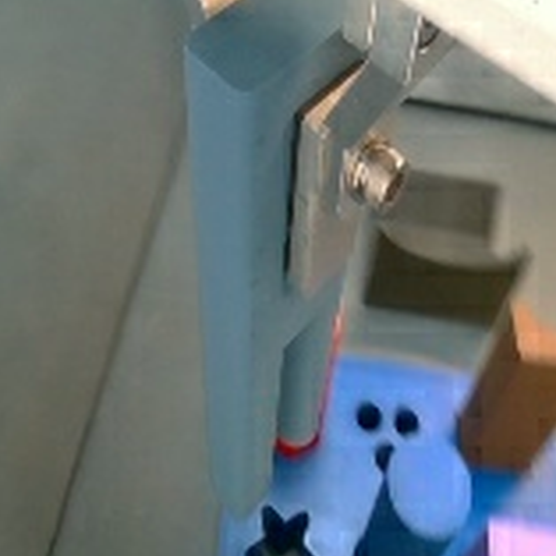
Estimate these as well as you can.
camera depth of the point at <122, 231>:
503 millimetres
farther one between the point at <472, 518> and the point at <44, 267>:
The point at <44, 267>
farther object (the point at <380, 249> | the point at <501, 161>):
The point at <501, 161>
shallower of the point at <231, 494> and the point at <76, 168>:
The point at <231, 494>
